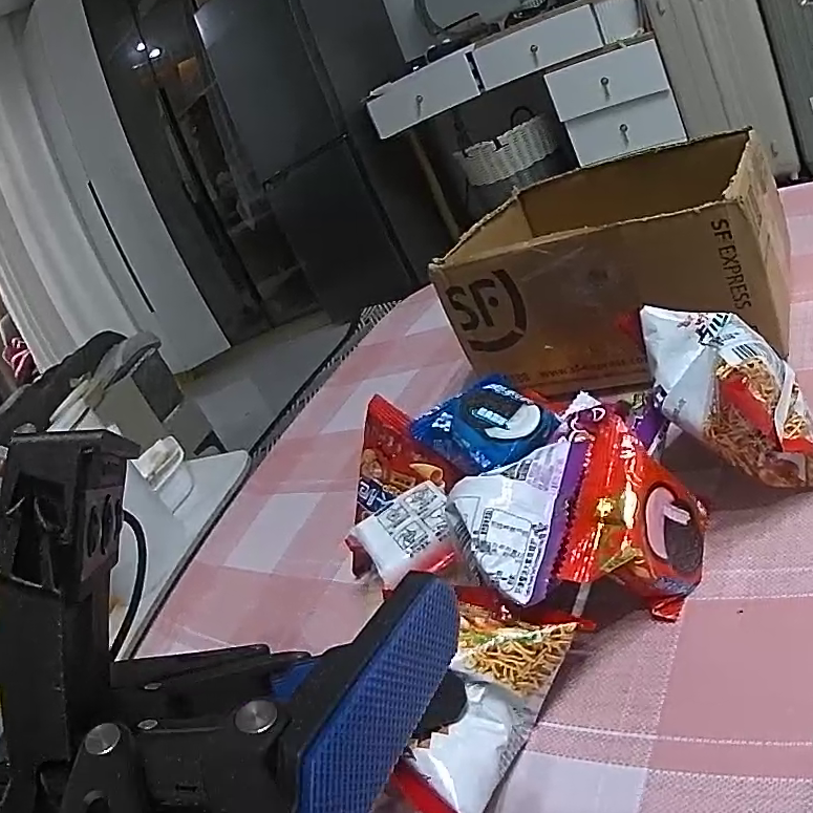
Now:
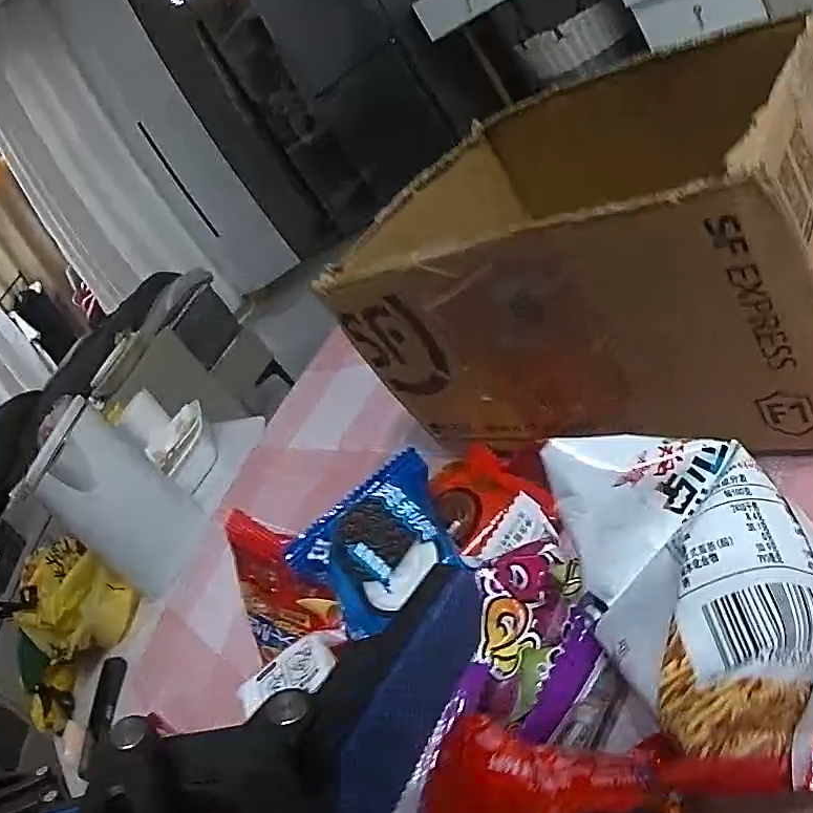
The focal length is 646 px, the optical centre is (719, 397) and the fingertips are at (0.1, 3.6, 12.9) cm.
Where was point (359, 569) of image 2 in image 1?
[480, 422]
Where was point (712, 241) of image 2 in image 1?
[713, 232]
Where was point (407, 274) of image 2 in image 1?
[520, 254]
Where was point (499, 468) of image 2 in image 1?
[546, 402]
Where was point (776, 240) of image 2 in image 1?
[745, 233]
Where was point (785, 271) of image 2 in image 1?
[748, 250]
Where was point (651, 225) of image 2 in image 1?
[682, 224]
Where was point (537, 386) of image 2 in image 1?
[586, 338]
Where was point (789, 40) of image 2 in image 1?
[740, 143]
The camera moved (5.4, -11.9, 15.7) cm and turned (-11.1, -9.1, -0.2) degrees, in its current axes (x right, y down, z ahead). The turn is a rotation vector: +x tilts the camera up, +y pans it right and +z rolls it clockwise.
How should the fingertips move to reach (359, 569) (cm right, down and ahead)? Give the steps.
In image 1: (480, 422)
Lens distortion: too large to triangulate
Depth by eye ≈ 20.8 cm
Right of the camera ≈ -13.5 cm
Down from the camera ≈ 6.4 cm
Offset = (right, down, depth) − fingertips = (-13.5, 6.4, 20.8) − (0.1, 3.6, 12.9) = (-13.6, 2.8, 7.9) cm
If I closed now, would that point be between the fingertips? no
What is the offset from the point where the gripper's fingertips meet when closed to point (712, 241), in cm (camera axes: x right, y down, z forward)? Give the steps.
In image 1: (713, 232)
Lens distortion: small
Corrected for the turn = (713, 232) rotated by (11.1, 9.1, 0.2) degrees = (821, 87)
Disparity in y = 87 − 241 = -154 px
Pixels from centre = 87 − 397 = -310 px
Depth = (focal length × move down − pixels from centre × move ahead) ÷ disparity = (646 × (-11.9) − (-310) × 15.7) ÷ (-154) = (-7687.4 − (-4867)) ÷ (-154) = -2820.4 ÷ (-154) = 18.3 cm
Right of the camera = (x − centre x) × depth ÷ focal length = (712 − 719) × 18.3 ÷ 646 = -0.2 cm
Down from the camera = (y − centre y) × depth ÷ focal length = (241 − 397) × 18.3 ÷ 646 = -4.4 cm
Offset = (right, down, depth) − fingertips = (-0.2, -4.4, 18.3) − (0.1, 3.6, 12.9) = (-0.3, -8.0, 5.4) cm
If I closed now, would that point be between the fingertips? no
